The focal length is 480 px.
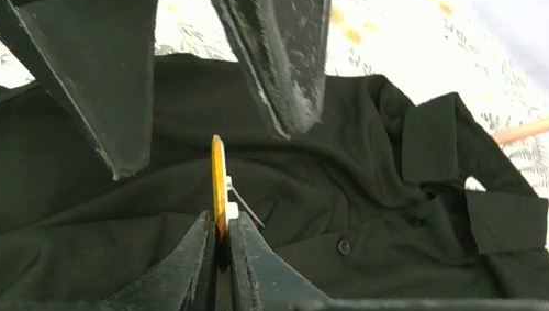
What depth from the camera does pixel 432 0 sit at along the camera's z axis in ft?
2.272

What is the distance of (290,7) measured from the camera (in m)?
0.115

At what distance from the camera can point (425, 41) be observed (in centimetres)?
62.8

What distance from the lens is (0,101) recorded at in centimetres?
29.2

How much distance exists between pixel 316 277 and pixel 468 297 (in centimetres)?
14.6

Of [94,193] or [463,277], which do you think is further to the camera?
[463,277]

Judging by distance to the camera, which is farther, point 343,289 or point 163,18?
point 163,18

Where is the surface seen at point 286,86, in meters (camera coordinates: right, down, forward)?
(0.002, -0.016, 0.112)

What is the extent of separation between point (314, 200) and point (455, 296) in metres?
0.151

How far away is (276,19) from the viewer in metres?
0.110

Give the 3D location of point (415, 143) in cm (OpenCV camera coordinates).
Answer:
(12.9, -1.1, 45.5)

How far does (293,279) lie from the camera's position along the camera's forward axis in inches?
3.61

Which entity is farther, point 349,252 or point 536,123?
point 536,123

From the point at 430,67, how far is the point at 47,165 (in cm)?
46.6

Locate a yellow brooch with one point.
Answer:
(219, 184)

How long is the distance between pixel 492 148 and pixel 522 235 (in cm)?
8.5

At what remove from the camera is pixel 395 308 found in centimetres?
3.5

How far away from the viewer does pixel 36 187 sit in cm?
28.4
